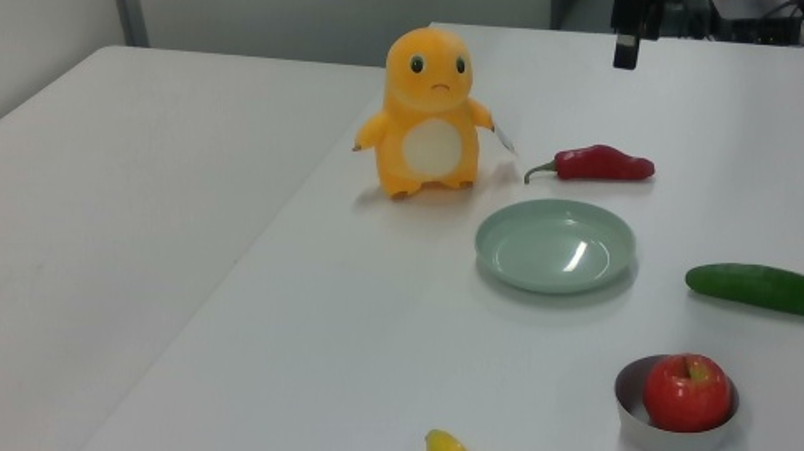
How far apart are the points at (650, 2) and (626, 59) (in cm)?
5.6
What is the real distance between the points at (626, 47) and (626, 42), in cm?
0.5
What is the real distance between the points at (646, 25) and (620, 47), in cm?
9.9
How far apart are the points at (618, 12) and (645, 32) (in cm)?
12.6
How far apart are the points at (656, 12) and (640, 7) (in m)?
0.121
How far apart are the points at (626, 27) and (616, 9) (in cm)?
1.9
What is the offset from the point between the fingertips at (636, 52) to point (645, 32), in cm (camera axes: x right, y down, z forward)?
1.6, -2.8, 3.0
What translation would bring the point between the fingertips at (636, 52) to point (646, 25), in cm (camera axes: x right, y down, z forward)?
1.7, -3.4, 2.5
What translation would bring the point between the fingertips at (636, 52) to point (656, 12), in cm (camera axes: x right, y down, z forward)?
2.4, -4.4, 1.4
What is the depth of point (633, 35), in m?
0.965
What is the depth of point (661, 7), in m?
1.039
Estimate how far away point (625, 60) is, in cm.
98.2
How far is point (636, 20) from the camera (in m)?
0.940
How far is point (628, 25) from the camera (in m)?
0.946
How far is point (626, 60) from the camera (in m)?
0.981
